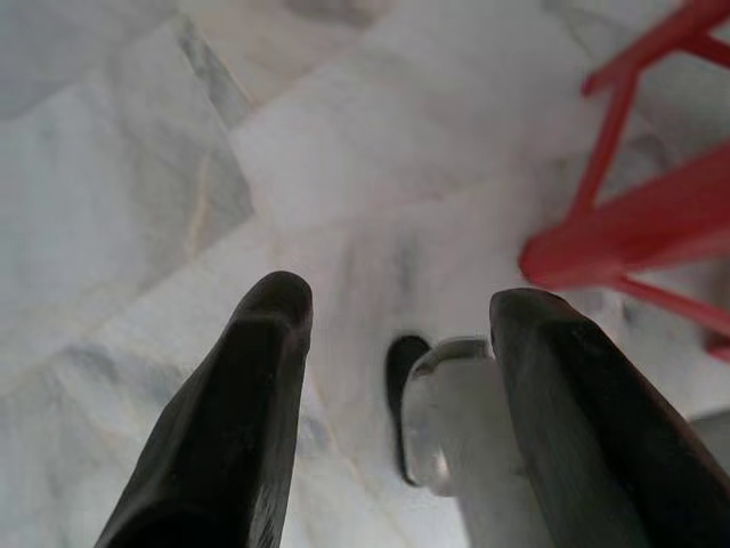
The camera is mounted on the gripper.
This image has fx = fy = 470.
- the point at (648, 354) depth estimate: 64 centimeters
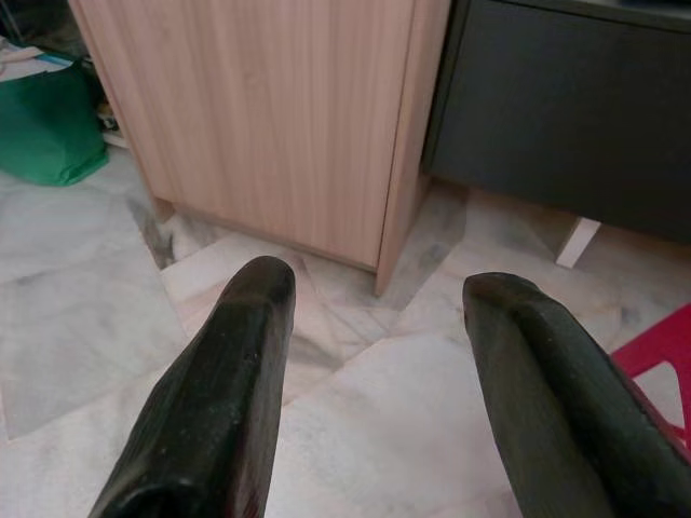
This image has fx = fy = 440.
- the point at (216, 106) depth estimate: 75 centimeters
